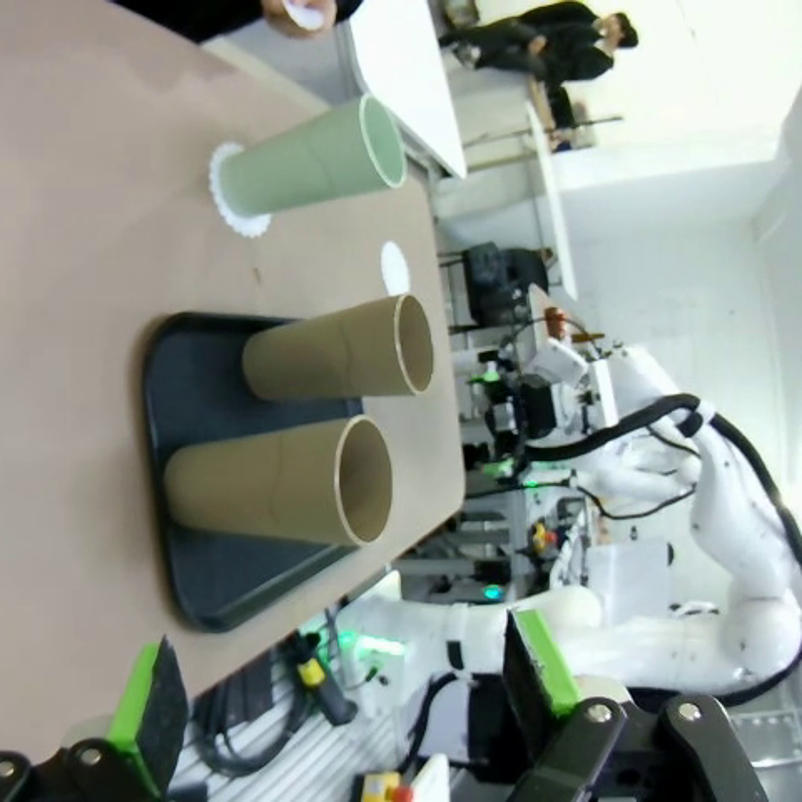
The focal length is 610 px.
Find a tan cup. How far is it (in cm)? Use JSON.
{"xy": [313, 483], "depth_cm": 36.5}
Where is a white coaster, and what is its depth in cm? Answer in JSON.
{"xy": [249, 226], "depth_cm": 57.8}
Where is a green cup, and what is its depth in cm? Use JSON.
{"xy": [346, 151], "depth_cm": 46.6}
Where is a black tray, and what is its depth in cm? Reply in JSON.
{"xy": [228, 577], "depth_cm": 50.5}
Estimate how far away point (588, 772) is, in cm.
7.6
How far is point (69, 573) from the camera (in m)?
0.371
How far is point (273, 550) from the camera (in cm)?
56.4
